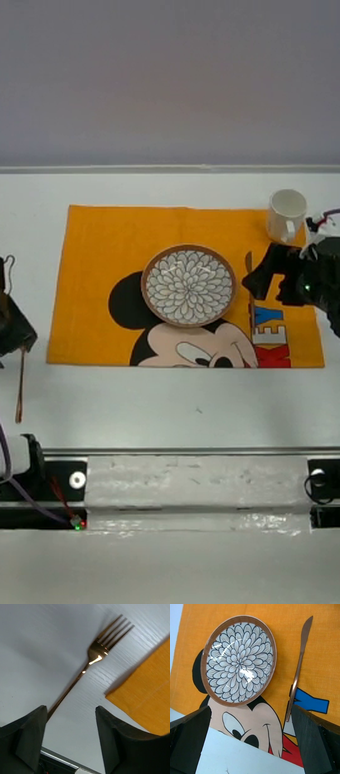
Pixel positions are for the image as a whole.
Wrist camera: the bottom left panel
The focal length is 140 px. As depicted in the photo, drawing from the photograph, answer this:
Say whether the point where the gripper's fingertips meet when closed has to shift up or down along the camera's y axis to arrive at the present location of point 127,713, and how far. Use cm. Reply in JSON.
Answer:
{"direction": "down", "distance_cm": 2.1}

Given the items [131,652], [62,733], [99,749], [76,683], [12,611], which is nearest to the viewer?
[12,611]

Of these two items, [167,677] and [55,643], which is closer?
[55,643]

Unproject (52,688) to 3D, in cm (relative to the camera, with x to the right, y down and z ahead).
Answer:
(-4.9, -0.1, 20.2)

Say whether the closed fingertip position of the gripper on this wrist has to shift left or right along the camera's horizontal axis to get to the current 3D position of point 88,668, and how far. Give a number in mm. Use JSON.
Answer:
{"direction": "right", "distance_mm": 20}

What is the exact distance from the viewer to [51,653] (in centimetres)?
17.4

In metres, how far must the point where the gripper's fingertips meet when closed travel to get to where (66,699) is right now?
0.067

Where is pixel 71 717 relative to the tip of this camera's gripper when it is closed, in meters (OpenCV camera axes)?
(-0.009, 0.030, 0.085)

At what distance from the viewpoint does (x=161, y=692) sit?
0.676ft

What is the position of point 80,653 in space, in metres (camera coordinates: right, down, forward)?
(-0.006, -0.045, 0.175)

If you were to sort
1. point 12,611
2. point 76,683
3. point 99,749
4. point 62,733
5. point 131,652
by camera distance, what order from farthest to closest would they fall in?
1. point 99,749
2. point 62,733
3. point 76,683
4. point 131,652
5. point 12,611

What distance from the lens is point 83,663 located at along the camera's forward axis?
182mm

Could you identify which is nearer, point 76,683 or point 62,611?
point 62,611

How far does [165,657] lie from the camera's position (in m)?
0.178

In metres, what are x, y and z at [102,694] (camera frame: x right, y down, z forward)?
(0.026, 0.008, 0.209)

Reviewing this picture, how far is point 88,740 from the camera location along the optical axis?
0.875 ft

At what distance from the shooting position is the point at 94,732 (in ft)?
0.835

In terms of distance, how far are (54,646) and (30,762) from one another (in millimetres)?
129

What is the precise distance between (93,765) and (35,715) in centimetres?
26.9

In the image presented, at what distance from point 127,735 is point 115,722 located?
2.7 cm

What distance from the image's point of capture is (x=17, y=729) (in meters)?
0.078

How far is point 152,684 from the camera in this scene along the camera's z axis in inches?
7.80

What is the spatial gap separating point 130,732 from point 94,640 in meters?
0.123

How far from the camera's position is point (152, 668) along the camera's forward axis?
0.185 meters

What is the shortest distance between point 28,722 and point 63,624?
4.61 inches

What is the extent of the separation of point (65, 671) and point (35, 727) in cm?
10.2

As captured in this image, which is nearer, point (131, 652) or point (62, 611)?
point (62, 611)
